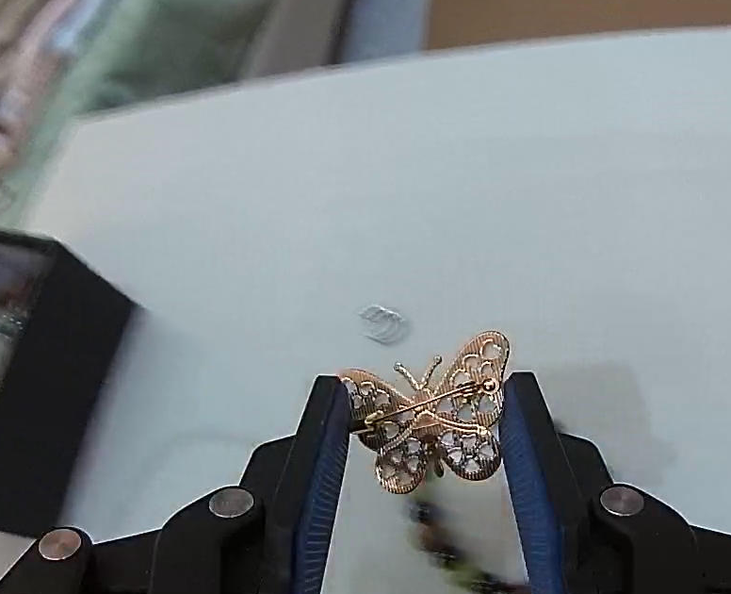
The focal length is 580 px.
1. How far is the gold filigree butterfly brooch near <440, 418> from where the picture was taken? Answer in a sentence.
From where the picture was taken, the gold filigree butterfly brooch near <440, 418> is about 128 mm away.
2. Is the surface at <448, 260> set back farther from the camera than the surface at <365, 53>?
nope
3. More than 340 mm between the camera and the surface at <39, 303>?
nope
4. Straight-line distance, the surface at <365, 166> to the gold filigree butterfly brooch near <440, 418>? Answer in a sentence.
The real-world distance between the surface at <365, 166> and the gold filigree butterfly brooch near <440, 418> is approximately 151 mm.
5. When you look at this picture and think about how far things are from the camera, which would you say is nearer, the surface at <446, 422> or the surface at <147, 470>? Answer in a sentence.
Looking at the surface at <446, 422> and the surface at <147, 470>, the camera sits closer to the surface at <446, 422>.
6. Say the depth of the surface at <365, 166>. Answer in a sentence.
The depth of the surface at <365, 166> is 252 mm.
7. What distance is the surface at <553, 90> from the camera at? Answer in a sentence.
The surface at <553, 90> is at a depth of 235 mm.
